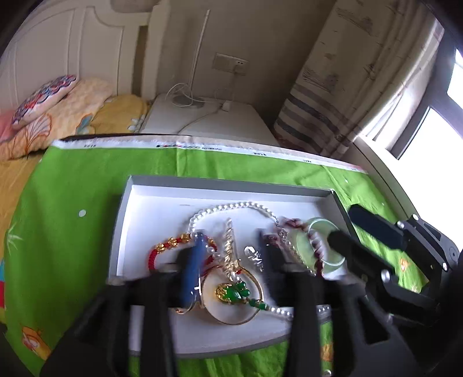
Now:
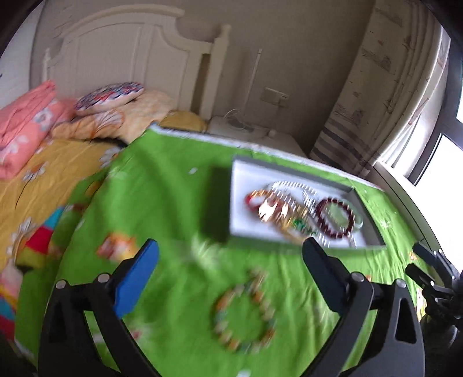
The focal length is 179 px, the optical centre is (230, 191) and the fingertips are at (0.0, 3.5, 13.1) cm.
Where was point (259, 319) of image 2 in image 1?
out of view
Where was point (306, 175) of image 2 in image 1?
[256, 185]
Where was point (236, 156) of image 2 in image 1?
[133, 180]
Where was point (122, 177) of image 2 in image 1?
[15, 244]
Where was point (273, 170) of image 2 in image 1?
[199, 186]
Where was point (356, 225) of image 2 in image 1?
[332, 265]
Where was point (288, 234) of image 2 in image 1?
[214, 320]
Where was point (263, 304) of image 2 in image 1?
out of view
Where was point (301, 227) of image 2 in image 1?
[240, 299]
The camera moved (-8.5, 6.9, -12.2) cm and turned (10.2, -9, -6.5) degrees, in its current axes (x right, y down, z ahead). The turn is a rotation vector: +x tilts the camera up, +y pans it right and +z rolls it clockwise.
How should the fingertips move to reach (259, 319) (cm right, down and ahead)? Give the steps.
In image 1: out of view, so can't triangulate
Depth ≈ 14.1 cm
Right of the camera ≈ 2.8 cm
Down from the camera ≈ 12.6 cm
Offset = (right, down, depth) - fingertips = (2.8, 12.6, 14.1) - (0.0, 3.5, 13.1) = (2.8, 9.1, 1.0) cm
If I closed now, would that point be between the fingertips? no
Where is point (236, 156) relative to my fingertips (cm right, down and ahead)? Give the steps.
In image 1: (133, 180)
Lens distortion: too large to triangulate
Depth ≈ 30.9 cm
Right of the camera = (x - centre x) · depth / focal length = (236 - 230) · 30.9 / 179 = 1.0 cm
Down from the camera = (y - centre y) · depth / focal length = (156 - 191) · 30.9 / 179 = -6.0 cm
Offset = (right, down, depth) - fingertips = (1.0, -6.0, 30.9) - (0.0, 3.5, 13.1) = (1.0, -9.5, 17.8) cm
If I closed now, would that point be between the fingertips? no
